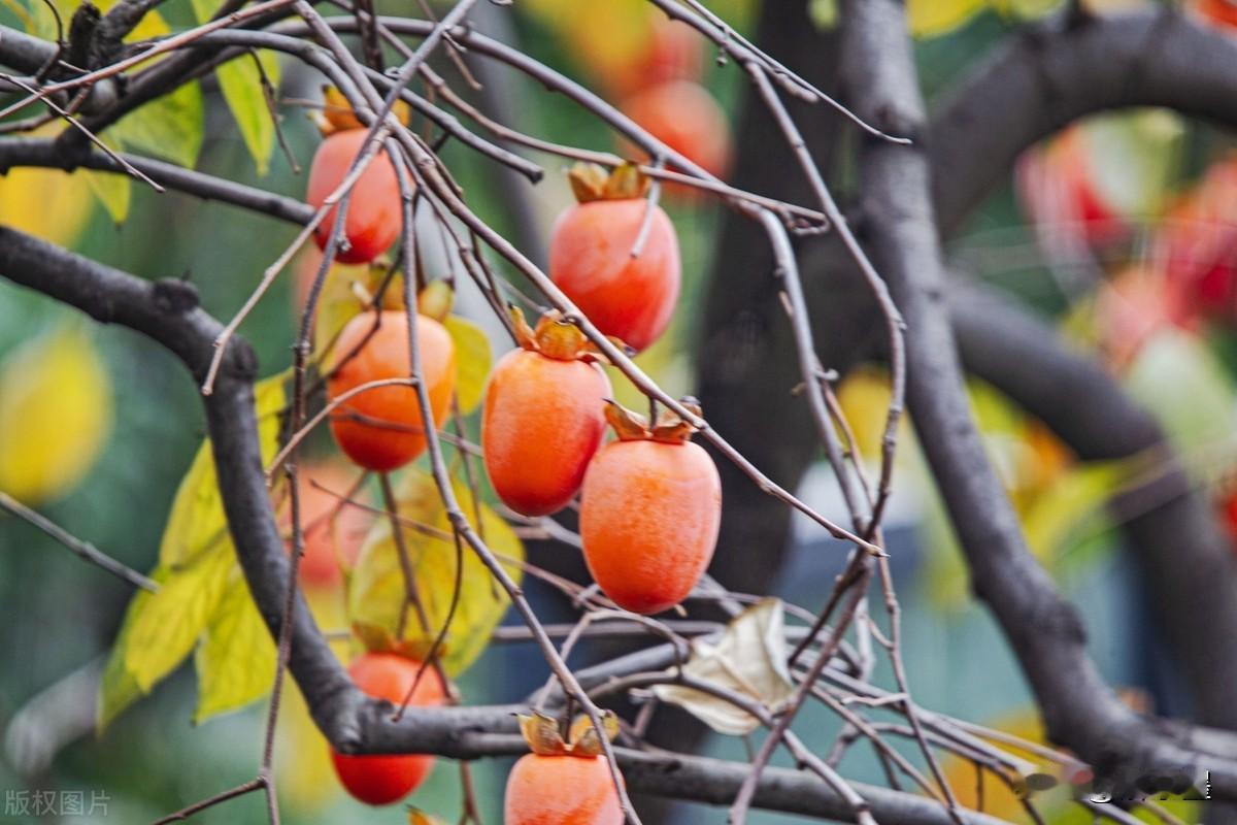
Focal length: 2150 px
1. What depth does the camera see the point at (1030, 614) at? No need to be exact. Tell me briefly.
The z-distance from the camera to the point at (1030, 614) is 95 cm.
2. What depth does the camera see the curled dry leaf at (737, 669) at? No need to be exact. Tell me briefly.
The z-distance from the camera to the curled dry leaf at (737, 669) is 85 cm.
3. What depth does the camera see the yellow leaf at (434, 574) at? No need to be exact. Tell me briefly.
The z-distance from the camera to the yellow leaf at (434, 574) is 97 cm.
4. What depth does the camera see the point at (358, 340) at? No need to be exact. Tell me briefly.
The z-distance from the camera to the point at (358, 340) is 84 cm.
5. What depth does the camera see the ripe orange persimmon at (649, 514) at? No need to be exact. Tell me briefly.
The z-distance from the camera to the ripe orange persimmon at (649, 514) is 73 cm.
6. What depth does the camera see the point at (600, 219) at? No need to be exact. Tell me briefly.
The z-distance from the camera to the point at (600, 219) is 83 cm.
